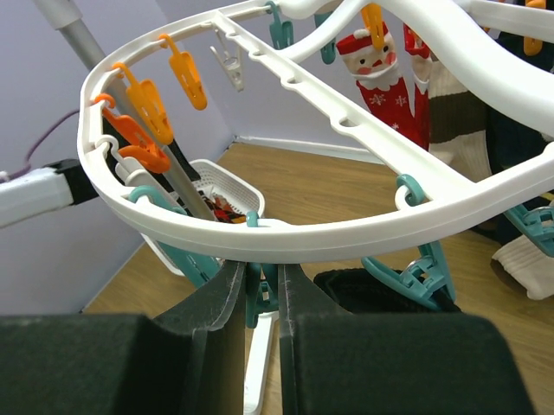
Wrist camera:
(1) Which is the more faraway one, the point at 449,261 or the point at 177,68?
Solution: the point at 449,261
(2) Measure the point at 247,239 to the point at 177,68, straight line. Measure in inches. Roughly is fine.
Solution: 11 inches
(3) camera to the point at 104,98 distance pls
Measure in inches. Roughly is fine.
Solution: 9 inches
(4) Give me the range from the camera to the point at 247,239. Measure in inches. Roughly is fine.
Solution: 4 inches
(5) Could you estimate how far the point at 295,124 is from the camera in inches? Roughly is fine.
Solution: 36 inches
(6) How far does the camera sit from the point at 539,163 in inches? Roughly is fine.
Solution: 4 inches
